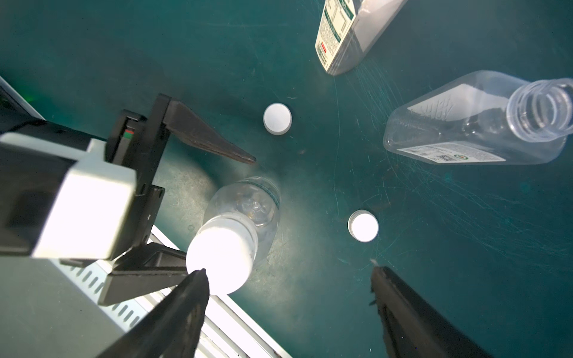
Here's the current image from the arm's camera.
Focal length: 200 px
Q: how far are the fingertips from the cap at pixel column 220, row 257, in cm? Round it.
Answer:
Approx. 4 cm.
